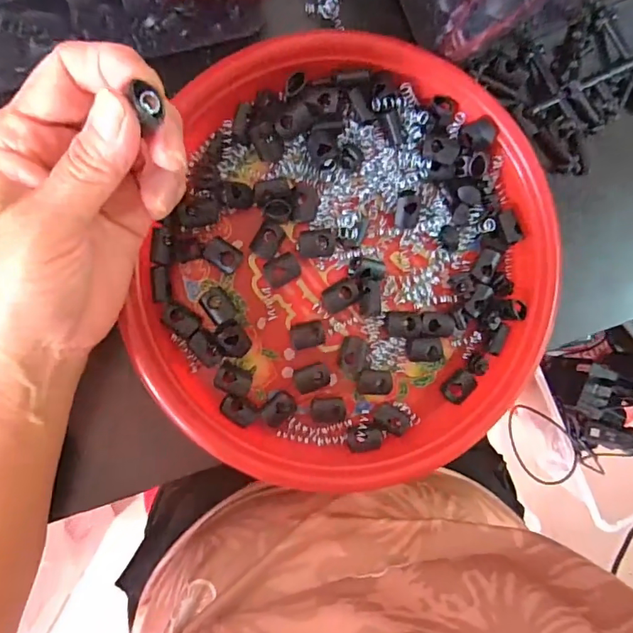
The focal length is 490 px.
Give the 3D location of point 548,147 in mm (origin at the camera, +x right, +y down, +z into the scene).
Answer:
(143, -104, 302)

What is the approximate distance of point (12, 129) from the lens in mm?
179

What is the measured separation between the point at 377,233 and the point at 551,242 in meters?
0.099

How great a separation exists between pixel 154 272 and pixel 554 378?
669 millimetres

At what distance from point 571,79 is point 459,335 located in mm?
164

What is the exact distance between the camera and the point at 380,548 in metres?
0.296

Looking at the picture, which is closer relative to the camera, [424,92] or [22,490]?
[22,490]

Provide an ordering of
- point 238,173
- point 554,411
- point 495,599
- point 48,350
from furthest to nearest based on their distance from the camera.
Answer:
point 554,411
point 238,173
point 495,599
point 48,350

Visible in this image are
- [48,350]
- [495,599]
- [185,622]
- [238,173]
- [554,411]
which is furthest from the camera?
[554,411]

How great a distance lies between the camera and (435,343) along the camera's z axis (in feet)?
0.956

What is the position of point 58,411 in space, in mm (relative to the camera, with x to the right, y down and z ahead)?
(-122, 45, 231)

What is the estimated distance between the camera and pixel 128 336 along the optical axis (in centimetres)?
24.8

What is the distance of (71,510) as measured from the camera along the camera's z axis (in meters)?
0.276

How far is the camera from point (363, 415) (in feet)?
0.945

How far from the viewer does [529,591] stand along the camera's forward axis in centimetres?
22.2

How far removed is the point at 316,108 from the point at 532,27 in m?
0.144

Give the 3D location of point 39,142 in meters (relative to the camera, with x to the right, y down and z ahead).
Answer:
(-0.103, -0.065, 0.182)

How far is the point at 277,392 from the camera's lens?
11.11 inches

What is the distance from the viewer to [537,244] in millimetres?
282

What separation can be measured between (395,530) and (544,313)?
6.17 inches

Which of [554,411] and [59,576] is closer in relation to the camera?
[554,411]

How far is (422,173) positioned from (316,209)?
0.212 feet

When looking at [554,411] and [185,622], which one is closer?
[185,622]
